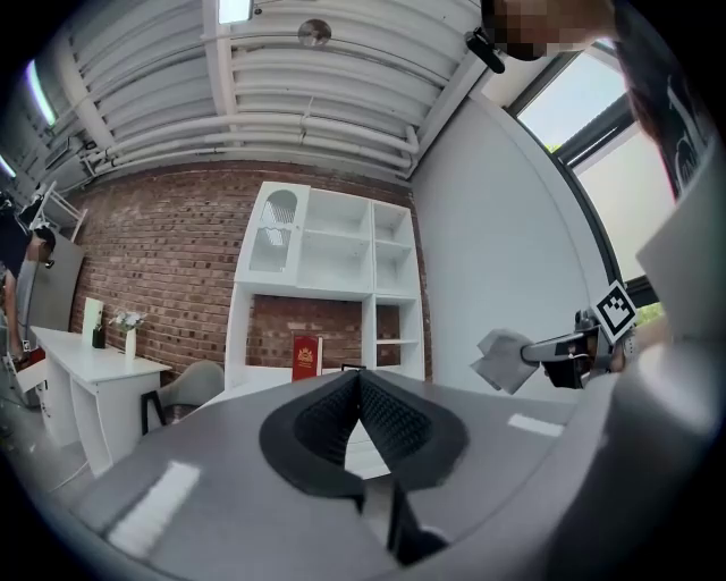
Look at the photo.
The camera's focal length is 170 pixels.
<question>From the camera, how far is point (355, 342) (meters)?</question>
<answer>1.13 metres</answer>
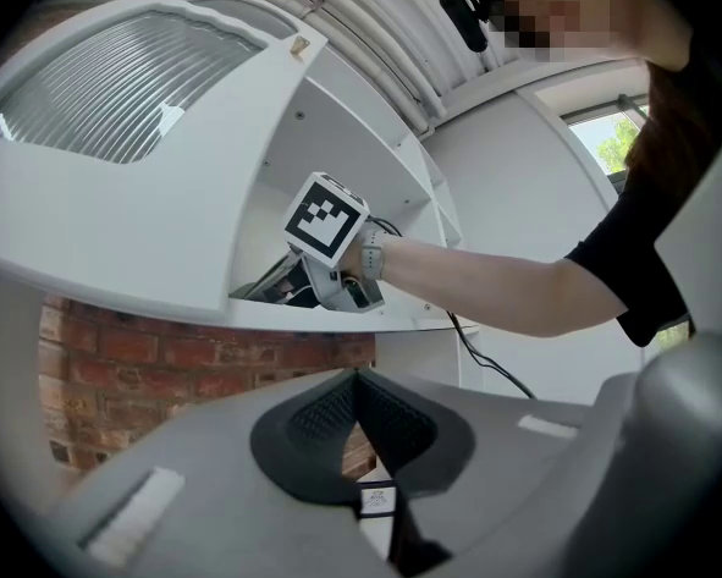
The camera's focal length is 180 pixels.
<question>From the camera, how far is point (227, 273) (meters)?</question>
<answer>0.07 metres</answer>
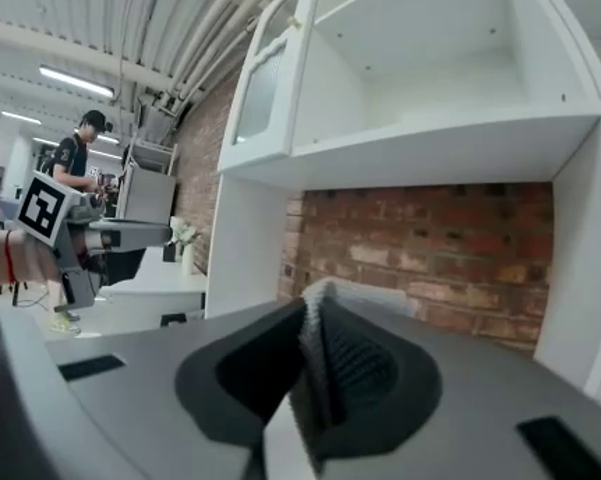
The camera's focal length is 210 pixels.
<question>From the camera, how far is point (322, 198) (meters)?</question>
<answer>0.69 metres</answer>
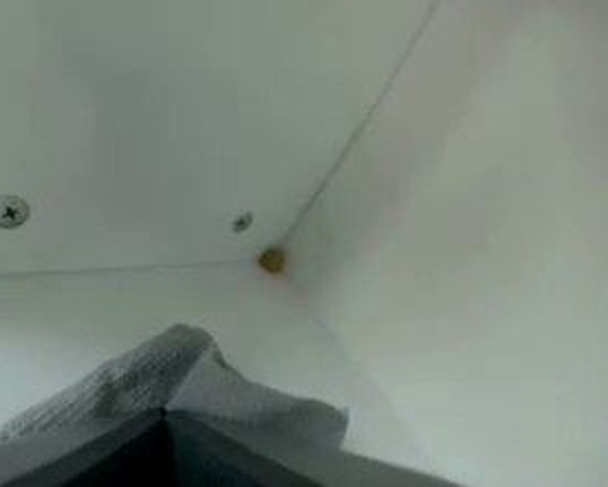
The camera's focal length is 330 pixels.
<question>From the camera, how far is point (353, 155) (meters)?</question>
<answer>0.22 metres</answer>
